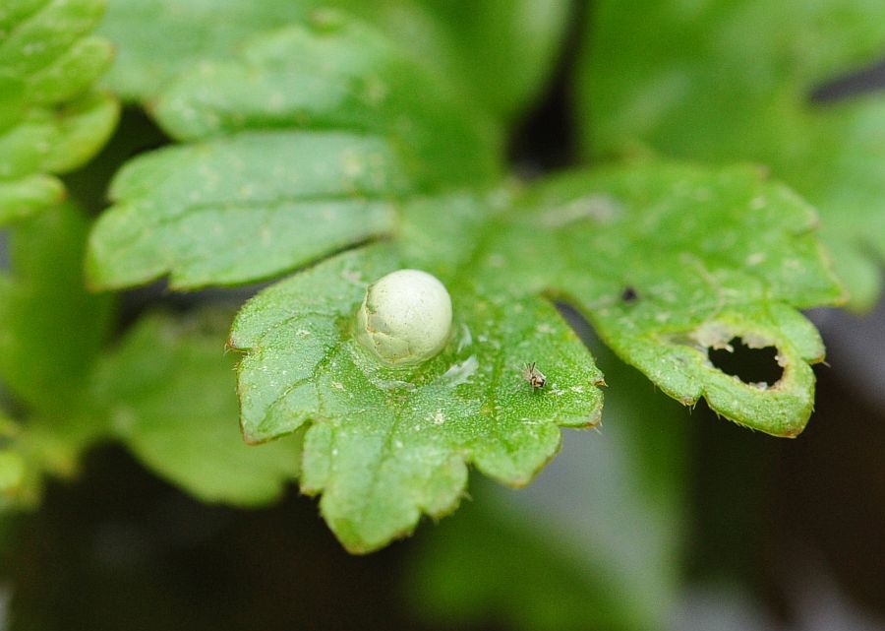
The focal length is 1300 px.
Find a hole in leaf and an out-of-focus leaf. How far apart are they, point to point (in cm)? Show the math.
Hole in leaf: pixel (747, 362), depth: about 5.3 cm
Out-of-focus leaf: pixel (285, 159), depth: about 5.8 cm
Gap across the image: about 2.1 cm
Depth gap = 5.8 - 5.3 = 0.5 cm
Straight-line distance = sqrt(gap across the image^2 + depth gap^2) = sqrt(2.1^2 + 0.5^2) = 2.2 cm
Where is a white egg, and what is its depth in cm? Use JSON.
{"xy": [405, 318], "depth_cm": 4.8}
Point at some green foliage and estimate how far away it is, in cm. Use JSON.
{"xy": [531, 330], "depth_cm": 5.3}
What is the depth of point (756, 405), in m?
0.049
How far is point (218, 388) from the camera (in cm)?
6.3
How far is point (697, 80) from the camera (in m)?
0.074
